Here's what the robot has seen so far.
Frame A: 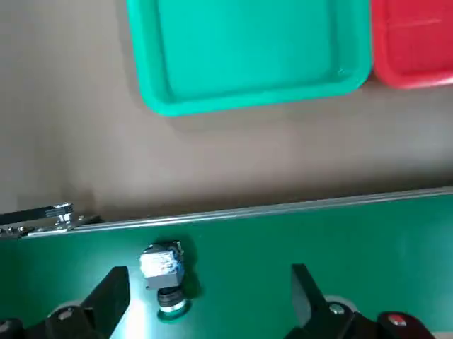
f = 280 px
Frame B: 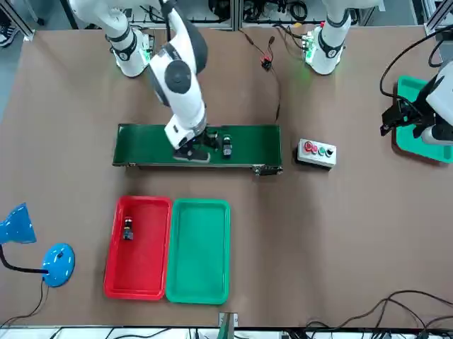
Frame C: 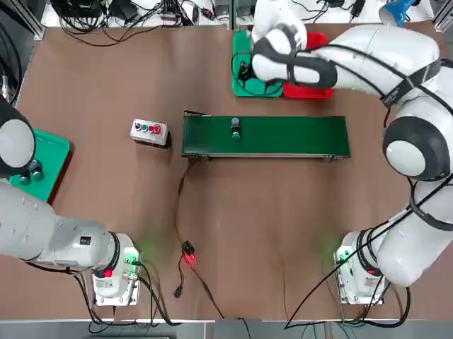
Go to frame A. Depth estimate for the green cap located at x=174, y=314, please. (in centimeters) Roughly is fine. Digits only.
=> 29
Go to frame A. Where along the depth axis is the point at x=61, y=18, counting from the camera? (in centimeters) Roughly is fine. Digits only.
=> 34
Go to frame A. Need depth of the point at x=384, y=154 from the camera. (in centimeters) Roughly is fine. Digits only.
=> 34
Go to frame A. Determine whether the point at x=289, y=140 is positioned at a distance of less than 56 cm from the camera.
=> Yes.
